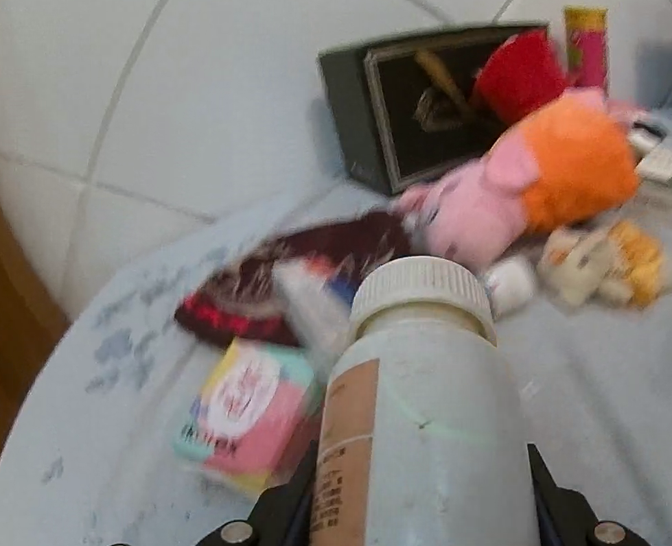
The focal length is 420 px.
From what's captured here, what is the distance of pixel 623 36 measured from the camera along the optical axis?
0.564 metres

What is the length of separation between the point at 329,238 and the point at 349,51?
19.7cm

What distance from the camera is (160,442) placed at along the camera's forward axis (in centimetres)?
27.2

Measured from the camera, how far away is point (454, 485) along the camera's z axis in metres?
0.069

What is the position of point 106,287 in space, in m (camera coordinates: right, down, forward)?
(-0.332, 0.007, 0.542)

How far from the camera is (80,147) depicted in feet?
1.640

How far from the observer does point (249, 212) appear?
0.570 metres

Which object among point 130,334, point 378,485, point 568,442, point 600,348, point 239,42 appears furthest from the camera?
point 239,42

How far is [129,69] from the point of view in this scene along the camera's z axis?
47.2 centimetres

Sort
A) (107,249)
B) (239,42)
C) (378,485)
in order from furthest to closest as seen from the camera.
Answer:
(107,249), (239,42), (378,485)

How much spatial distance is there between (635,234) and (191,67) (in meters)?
0.540

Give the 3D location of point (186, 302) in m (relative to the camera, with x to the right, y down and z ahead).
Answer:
(-0.133, 0.021, 0.356)

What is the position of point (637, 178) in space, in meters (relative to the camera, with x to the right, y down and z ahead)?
(0.223, -0.083, 0.258)

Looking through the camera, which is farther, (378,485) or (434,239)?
(434,239)

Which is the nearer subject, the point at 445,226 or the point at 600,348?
the point at 600,348

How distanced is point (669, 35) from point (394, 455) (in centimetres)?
98.1

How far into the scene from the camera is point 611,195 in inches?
10.56

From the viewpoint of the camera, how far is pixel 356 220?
0.392 metres

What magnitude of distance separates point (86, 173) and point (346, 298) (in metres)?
0.485

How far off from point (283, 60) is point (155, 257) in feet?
1.032

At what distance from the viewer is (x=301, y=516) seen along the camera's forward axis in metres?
0.080

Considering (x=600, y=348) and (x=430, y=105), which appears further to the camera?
(x=430, y=105)

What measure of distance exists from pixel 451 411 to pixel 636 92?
2.863 feet
